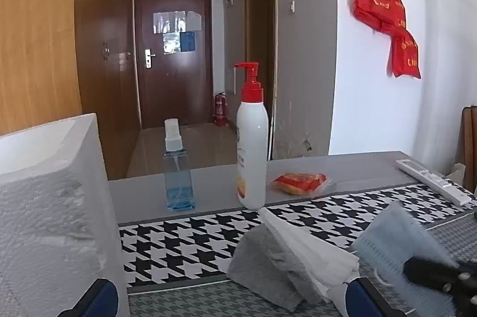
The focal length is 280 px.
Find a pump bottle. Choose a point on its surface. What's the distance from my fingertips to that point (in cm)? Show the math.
Where the fingertips would meet: at (230, 271), depth: about 13.1 cm
Pump bottle: at (251, 144), depth: about 34.4 cm
Forward = object depth - fingertip depth = 34.4 - 13.1 = 21.3 cm
Right of the fingertips: about 2.6 cm
Down from the fingertips: about -10.5 cm
Distance = sqrt(forward^2 + right^2 + down^2) = sqrt(21.3^2 + 2.6^2 + (-10.5)^2) = 23.9 cm
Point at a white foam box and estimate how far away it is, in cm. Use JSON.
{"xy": [8, 233], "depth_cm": 12.3}
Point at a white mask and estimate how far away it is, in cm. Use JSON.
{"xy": [312, 251], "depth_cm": 27.4}
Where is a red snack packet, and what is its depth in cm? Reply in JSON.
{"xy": [300, 182], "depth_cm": 41.8}
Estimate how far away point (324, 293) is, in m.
0.243
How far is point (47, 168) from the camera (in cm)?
12.3
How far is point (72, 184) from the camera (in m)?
0.133
